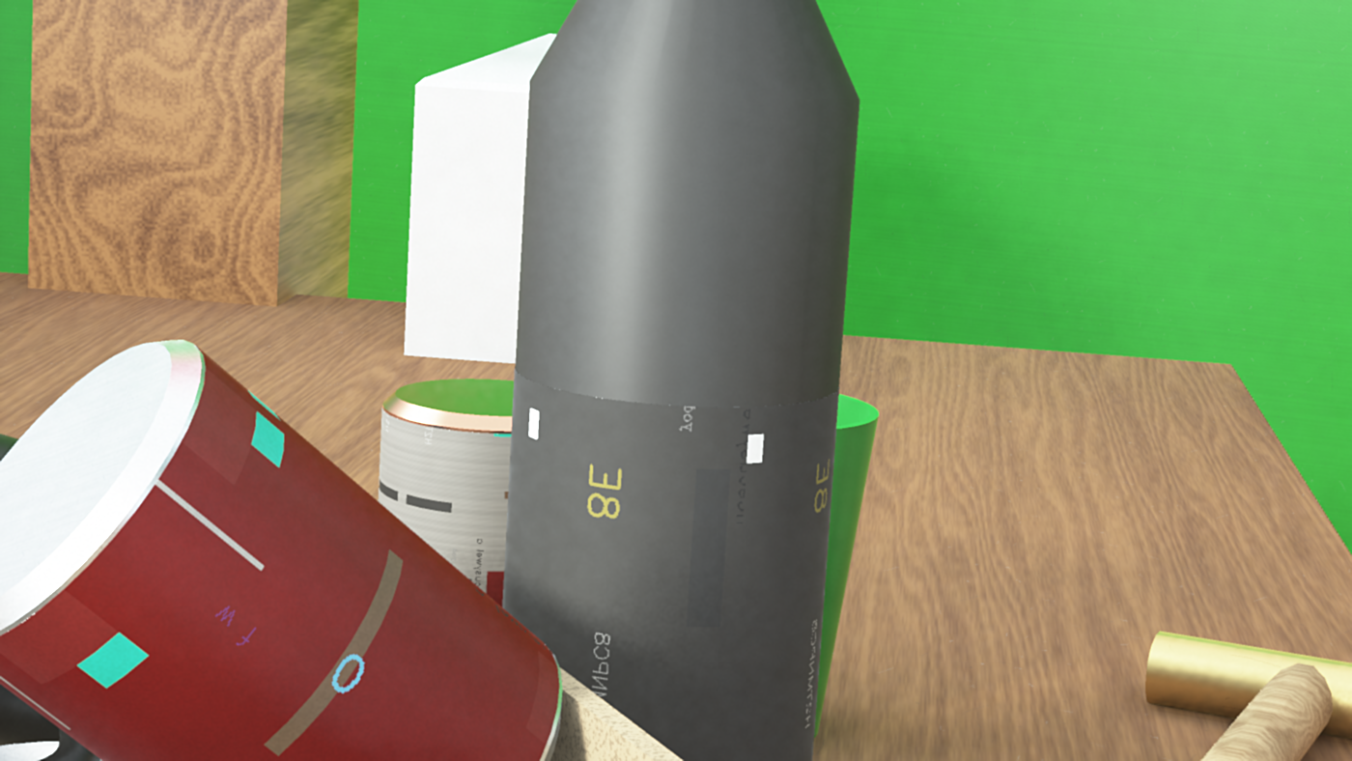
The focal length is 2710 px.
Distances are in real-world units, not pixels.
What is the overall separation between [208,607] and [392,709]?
4.3cm

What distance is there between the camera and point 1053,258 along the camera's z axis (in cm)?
287.9

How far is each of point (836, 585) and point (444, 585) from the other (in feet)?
1.27

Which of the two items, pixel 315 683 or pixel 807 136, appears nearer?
pixel 315 683

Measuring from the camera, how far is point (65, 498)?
0.51m

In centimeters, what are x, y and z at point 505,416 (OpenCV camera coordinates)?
(-5.6, 1.2, 89.3)

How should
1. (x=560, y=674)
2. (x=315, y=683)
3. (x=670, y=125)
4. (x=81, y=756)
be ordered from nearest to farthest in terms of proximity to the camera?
(x=315, y=683) < (x=560, y=674) < (x=81, y=756) < (x=670, y=125)

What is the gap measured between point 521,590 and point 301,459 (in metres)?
0.20

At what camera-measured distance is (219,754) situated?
51.6 centimetres

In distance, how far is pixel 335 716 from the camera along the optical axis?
0.52 m

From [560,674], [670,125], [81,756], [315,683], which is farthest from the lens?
[670,125]

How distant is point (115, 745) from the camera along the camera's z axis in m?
0.52

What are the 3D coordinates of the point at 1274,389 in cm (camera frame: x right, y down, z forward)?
(62.1, 1.0, 281.9)

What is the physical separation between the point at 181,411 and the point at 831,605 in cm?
44.1

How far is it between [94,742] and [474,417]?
37.7 cm

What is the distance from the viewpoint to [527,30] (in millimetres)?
3046

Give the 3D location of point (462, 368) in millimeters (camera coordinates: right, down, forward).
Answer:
(-125, -7, 1582)

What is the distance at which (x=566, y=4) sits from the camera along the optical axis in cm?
302.5

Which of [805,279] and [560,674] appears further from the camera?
[805,279]

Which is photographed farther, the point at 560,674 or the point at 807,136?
the point at 807,136

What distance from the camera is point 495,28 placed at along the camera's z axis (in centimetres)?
305.9

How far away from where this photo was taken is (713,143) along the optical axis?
0.68m

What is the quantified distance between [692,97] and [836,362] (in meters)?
0.09
